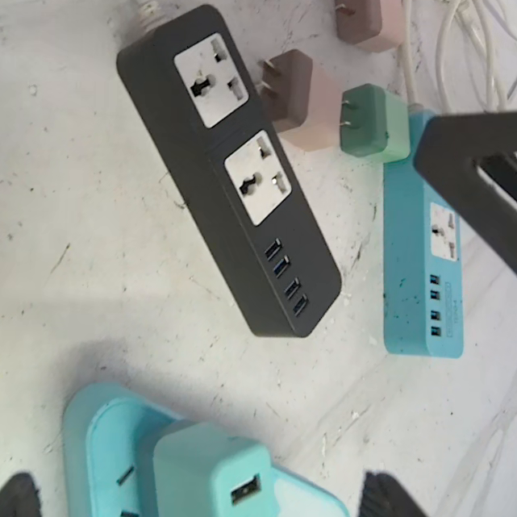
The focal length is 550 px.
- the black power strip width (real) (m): 0.055
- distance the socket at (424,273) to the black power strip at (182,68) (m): 0.212
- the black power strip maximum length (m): 0.157
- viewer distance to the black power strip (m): 0.246
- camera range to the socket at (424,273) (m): 0.354
